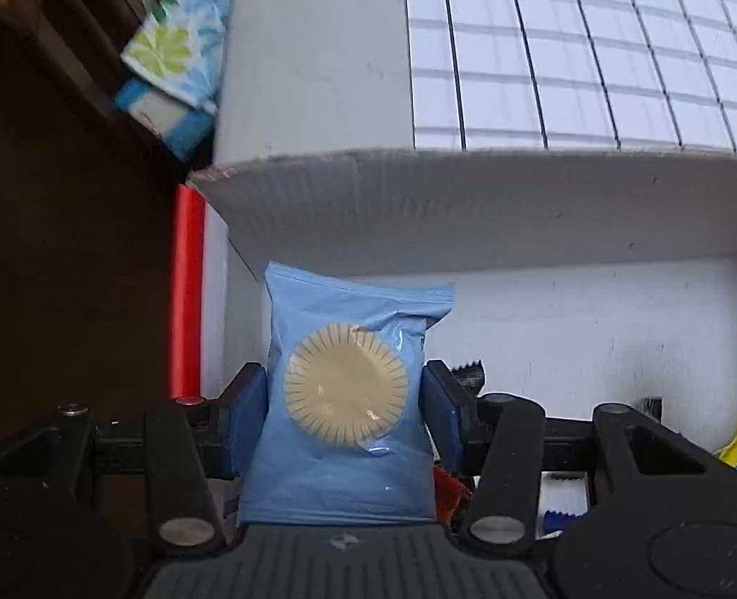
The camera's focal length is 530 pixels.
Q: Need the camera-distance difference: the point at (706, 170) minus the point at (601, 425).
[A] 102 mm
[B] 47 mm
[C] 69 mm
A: C
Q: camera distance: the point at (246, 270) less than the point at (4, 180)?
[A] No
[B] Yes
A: B
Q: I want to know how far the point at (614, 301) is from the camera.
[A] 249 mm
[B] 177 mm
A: A
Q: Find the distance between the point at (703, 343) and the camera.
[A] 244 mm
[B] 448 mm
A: A
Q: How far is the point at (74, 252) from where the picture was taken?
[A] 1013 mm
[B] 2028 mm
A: A
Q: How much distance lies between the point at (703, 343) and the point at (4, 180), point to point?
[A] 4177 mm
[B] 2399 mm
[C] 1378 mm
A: C
